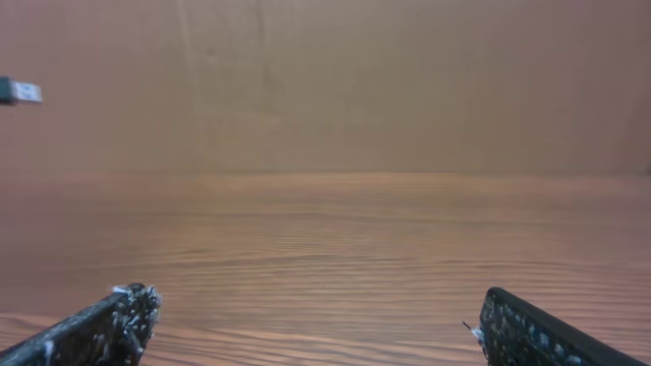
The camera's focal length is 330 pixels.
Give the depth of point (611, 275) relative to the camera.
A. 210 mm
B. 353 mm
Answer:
B. 353 mm
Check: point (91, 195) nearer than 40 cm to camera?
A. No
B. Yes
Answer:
A. No
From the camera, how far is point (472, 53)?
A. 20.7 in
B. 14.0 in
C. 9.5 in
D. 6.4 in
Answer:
A. 20.7 in
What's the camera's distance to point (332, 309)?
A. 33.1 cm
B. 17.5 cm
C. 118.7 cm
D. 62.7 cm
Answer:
A. 33.1 cm
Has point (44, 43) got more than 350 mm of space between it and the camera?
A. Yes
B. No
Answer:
A. Yes
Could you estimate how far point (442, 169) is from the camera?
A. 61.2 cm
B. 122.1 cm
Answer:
A. 61.2 cm
